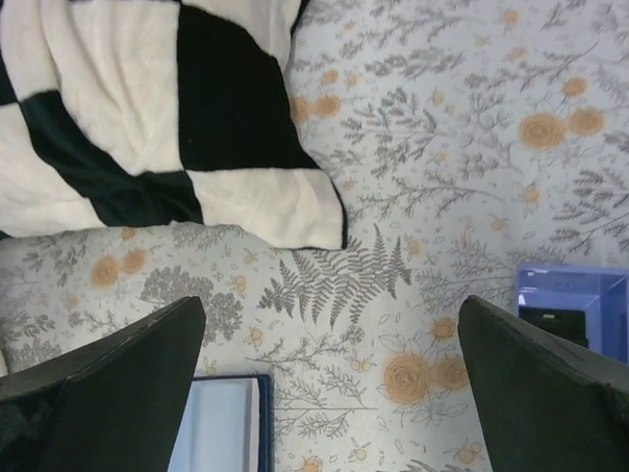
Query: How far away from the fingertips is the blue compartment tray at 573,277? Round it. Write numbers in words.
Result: twenty-five centimetres
